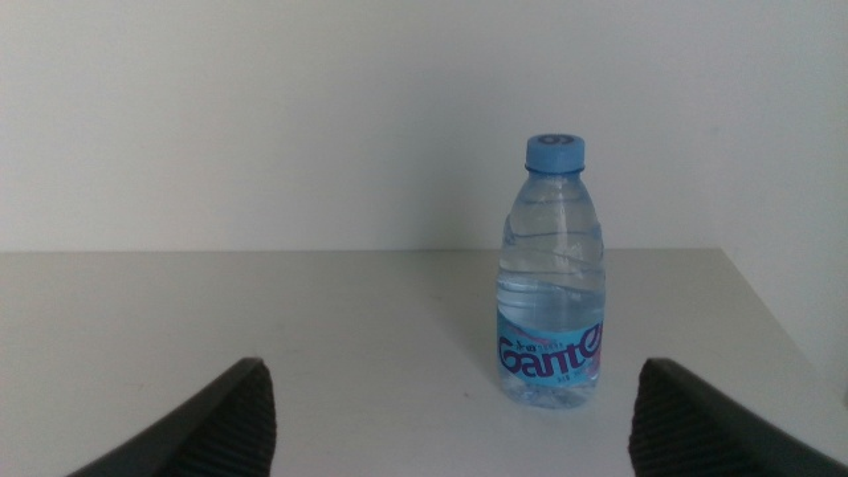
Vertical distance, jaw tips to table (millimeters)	174
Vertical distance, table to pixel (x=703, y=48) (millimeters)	184
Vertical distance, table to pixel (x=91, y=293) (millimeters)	0
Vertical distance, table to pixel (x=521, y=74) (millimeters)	167
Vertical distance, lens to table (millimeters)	252
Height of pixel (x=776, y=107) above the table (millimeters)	135
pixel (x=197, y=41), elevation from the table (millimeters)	200
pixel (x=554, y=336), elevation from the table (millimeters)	57
